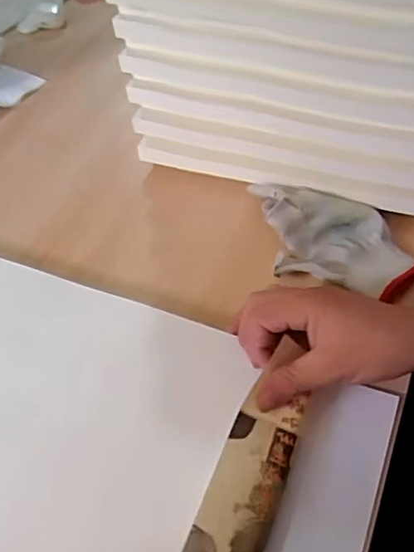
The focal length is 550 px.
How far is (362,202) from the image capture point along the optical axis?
528 mm

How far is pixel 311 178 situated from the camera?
1.744 feet

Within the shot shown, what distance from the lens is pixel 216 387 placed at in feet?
1.405

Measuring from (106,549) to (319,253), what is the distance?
296 millimetres

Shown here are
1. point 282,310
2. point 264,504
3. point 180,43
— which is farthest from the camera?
point 180,43

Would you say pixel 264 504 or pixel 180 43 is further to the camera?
pixel 180 43

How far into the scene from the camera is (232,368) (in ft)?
1.416

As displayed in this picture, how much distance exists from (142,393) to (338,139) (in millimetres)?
281

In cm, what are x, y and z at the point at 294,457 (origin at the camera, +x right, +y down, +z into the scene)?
(6.3, 12.8, 38.7)

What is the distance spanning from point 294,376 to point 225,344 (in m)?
0.076

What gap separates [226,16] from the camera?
460 mm

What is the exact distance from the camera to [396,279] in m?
0.464

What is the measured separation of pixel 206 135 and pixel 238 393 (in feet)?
0.855

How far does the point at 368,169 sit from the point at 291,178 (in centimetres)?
7.5

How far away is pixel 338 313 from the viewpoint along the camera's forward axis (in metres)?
0.382

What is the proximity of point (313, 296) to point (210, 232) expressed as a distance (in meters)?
0.180

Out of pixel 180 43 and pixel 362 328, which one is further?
pixel 180 43

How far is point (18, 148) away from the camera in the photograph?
660 millimetres

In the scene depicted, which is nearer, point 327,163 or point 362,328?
point 362,328

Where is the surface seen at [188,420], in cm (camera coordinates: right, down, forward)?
(-1.3, 10.9, 42.1)

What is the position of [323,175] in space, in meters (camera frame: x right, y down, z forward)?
(0.114, -0.097, 0.526)

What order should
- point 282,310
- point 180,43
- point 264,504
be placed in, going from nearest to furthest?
1. point 264,504
2. point 282,310
3. point 180,43

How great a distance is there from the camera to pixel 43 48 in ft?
2.544
